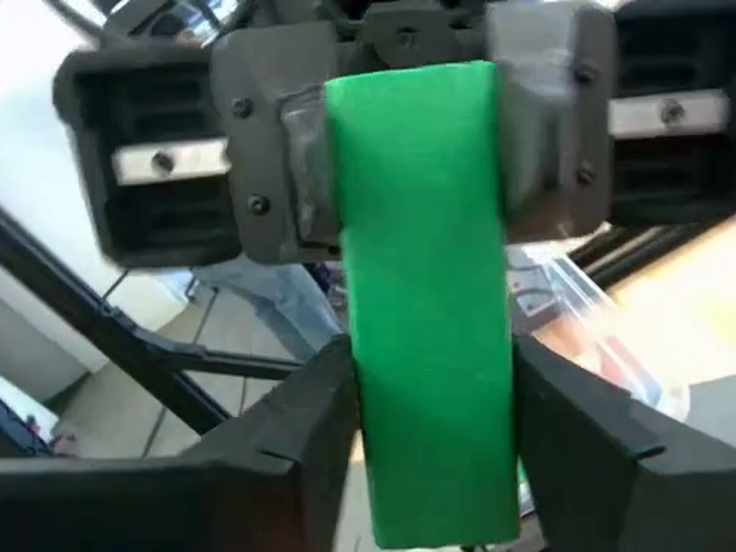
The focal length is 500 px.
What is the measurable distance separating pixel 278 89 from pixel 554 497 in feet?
0.316

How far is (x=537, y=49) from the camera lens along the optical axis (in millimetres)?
98

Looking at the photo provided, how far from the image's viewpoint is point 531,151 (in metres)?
0.087

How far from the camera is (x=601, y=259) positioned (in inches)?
22.99

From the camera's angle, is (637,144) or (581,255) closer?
(637,144)

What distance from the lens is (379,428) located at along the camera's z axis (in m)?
0.096

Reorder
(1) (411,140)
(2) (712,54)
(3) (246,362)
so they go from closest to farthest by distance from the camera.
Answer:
(1) (411,140), (2) (712,54), (3) (246,362)

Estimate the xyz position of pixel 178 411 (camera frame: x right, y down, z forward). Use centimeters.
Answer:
(-22.9, 16.5, 61.6)

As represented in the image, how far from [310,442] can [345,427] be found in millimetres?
23

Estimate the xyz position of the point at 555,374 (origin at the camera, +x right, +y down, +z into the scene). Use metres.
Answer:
(0.032, 0.017, 0.082)

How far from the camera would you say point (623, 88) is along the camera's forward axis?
0.126 metres

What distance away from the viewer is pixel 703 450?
0.058 m

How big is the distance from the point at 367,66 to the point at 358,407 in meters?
0.090

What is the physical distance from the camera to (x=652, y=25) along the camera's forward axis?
12.2 cm

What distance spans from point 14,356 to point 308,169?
16.681 feet

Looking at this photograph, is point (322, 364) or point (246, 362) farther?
point (246, 362)

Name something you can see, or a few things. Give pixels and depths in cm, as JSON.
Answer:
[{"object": "bar", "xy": [420, 276], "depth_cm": 9.1}]

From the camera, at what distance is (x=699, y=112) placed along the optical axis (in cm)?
12.3
